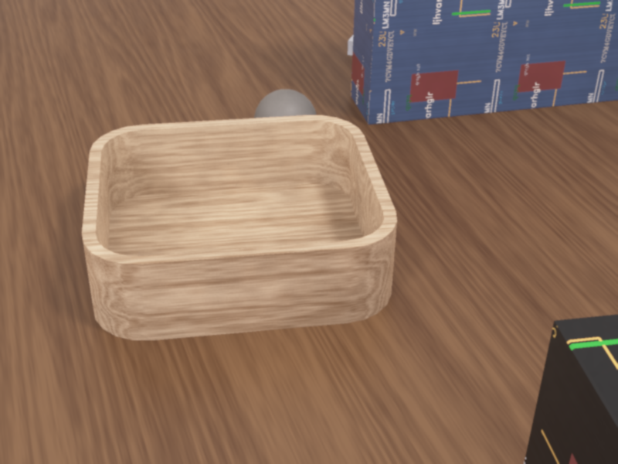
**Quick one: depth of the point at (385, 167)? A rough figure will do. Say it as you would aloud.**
seventy-three centimetres

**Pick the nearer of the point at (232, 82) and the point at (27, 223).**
the point at (27, 223)

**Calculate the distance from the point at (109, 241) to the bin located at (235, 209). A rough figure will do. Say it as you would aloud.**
ten centimetres

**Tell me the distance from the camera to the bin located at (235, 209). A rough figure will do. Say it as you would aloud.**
sixty-seven centimetres

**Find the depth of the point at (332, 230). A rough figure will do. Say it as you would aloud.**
sixty-five centimetres

